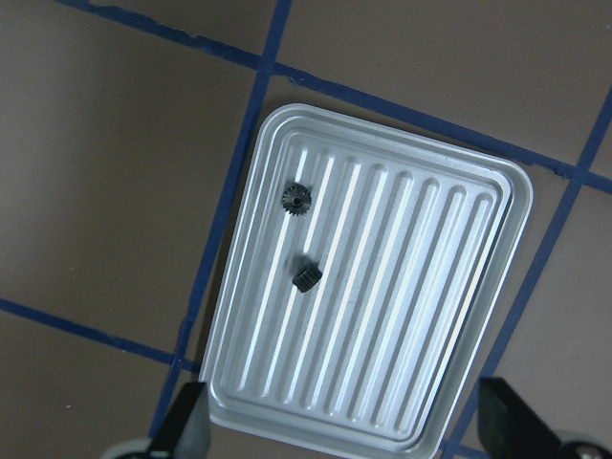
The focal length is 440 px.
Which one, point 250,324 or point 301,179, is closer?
point 301,179

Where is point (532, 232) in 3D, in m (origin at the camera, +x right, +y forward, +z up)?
(0.166, 0.329, -0.002)

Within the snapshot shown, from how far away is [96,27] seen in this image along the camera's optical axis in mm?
308

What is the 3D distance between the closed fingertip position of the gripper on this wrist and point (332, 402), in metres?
0.217

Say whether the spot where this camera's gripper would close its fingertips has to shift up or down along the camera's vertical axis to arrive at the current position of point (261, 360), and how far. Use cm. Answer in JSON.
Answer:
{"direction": "down", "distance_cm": 4.7}

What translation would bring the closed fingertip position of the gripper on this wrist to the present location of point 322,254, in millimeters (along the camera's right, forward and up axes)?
(-1, 176, 38)

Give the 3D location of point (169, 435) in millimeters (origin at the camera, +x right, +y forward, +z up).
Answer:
(-35, 113, -52)

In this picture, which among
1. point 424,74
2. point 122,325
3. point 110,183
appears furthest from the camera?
point 122,325

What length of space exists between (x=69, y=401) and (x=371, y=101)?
345mm

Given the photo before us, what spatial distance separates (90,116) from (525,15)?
31.1 centimetres

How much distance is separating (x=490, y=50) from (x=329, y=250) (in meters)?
0.178

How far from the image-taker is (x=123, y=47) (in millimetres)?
311

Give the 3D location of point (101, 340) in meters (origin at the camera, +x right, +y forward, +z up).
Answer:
(-0.167, 0.360, -0.090)

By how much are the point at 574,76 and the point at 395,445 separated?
0.312m

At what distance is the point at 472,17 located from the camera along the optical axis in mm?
300

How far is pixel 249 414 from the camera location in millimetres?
365

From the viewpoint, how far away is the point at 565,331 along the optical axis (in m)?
0.345

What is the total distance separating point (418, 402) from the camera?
0.359 m

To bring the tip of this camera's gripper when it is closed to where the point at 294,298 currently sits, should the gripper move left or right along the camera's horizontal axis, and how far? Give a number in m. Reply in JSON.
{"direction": "left", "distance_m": 0.023}

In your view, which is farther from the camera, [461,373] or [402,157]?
[461,373]

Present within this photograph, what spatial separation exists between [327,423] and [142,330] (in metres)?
0.168

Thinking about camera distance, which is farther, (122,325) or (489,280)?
(122,325)

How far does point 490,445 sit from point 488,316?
0.217 meters

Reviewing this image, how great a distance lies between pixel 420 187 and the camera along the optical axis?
32.3 cm

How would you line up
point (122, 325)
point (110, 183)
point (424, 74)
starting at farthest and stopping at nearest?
point (122, 325) > point (110, 183) > point (424, 74)

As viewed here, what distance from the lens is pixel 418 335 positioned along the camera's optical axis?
0.347m

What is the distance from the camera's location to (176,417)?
12.2cm
